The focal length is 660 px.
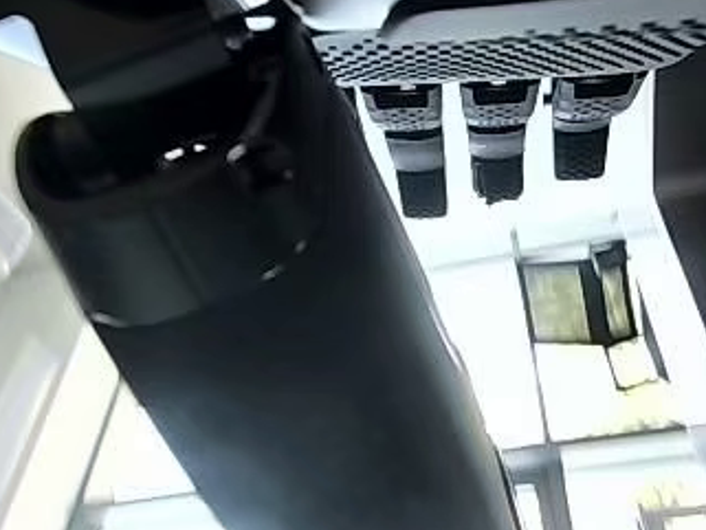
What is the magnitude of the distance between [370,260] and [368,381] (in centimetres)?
1.4

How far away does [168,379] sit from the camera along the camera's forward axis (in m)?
0.075

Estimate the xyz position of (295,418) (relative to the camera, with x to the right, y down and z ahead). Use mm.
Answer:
(-6, 17, 77)

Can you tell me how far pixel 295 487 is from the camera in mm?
82

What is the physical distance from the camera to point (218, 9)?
5.9 cm

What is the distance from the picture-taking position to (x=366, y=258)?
7.0 centimetres

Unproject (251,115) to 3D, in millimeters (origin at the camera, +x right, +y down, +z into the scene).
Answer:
(-9, -14, 62)

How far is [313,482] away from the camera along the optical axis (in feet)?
0.267

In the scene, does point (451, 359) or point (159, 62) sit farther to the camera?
point (451, 359)

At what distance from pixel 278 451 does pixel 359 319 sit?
0.79 inches

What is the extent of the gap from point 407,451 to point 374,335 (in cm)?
1.7

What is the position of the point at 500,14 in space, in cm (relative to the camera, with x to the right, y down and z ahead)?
(1.4, -2.3, 6.0)

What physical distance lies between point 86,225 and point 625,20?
5.5cm

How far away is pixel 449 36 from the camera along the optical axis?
67 mm

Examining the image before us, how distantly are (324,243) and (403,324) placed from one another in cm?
1.4

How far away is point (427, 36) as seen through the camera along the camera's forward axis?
67 millimetres

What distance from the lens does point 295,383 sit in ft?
0.243

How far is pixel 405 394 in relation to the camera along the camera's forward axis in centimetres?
7.7
